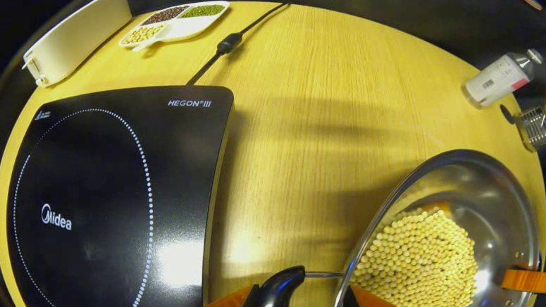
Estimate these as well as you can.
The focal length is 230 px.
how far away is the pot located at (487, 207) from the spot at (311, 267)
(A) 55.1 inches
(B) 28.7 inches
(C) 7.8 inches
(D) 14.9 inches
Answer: (C) 7.8 inches
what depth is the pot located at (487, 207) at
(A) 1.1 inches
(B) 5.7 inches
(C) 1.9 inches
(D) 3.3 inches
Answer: (B) 5.7 inches
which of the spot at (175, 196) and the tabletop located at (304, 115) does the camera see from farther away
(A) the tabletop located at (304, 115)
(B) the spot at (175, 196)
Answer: (A) the tabletop located at (304, 115)
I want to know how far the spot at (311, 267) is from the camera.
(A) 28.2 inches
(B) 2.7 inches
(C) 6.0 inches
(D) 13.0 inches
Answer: (C) 6.0 inches
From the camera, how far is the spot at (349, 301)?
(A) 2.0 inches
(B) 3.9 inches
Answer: (B) 3.9 inches
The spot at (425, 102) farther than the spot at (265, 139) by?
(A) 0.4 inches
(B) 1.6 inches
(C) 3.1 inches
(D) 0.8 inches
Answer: (B) 1.6 inches
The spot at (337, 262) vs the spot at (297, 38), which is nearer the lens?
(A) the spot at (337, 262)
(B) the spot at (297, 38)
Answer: (A) the spot at (337, 262)
